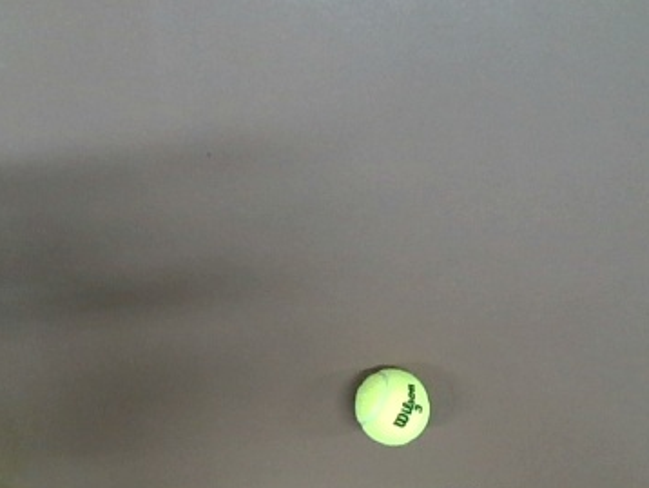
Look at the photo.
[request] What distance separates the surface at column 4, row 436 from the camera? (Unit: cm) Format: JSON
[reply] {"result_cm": 69.7}
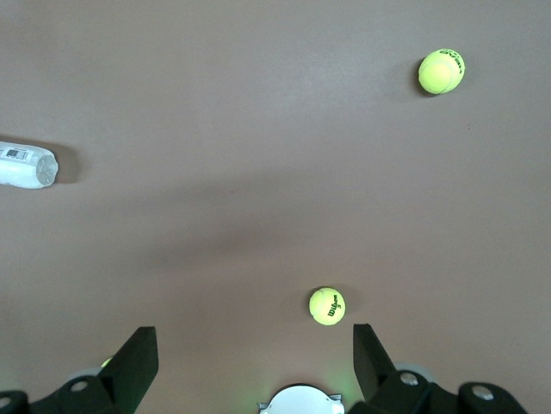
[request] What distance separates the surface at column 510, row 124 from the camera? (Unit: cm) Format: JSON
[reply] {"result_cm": 58.7}
